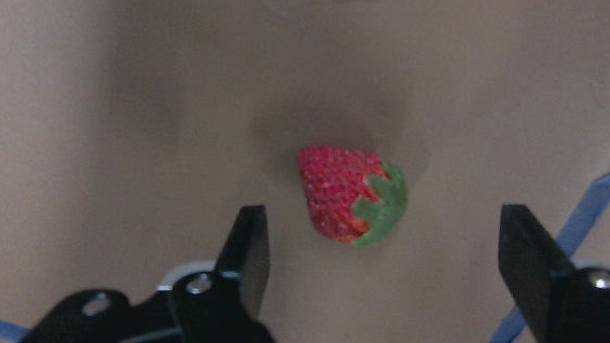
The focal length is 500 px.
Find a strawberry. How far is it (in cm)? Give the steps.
Position in the image: (354, 190)
Opposite edges: (305, 191), (406, 204)
Size in pixels = sqrt((406 - 305)^2 + (204 - 191)^2) = 102 px
Actual size: about 3.5 cm
Depth = focal length * actual size / size in pixels = 500 * 3.5 / 102 = 17.2 cm
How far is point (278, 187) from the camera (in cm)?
18.0
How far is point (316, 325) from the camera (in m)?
0.20
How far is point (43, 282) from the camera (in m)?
0.20
